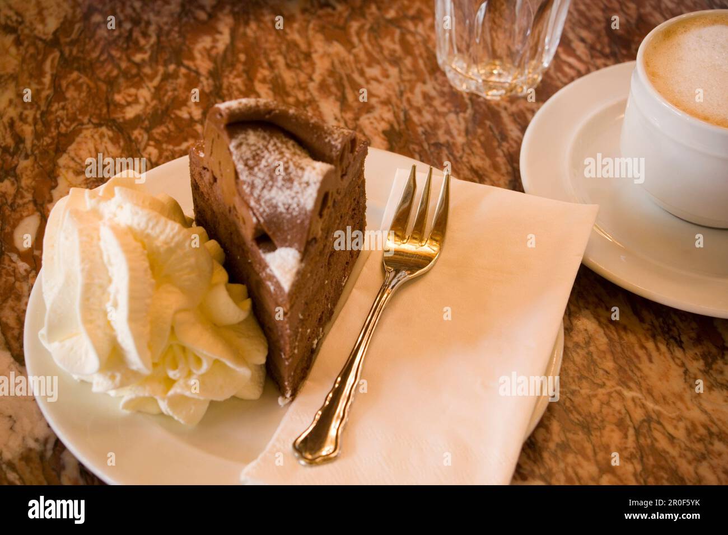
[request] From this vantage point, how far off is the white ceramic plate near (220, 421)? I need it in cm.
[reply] 40.6 centimeters or so.
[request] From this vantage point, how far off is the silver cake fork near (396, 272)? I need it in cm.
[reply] 44.6 centimeters or so.
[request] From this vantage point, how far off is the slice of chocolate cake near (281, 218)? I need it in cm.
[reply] 38.6 centimeters or so.
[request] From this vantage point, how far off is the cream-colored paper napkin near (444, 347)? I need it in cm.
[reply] 41.9 centimeters or so.
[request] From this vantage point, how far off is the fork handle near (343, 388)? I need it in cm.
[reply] 40.5 centimeters or so.
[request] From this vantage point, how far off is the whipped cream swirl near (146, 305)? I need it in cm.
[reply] 38.7 centimeters or so.
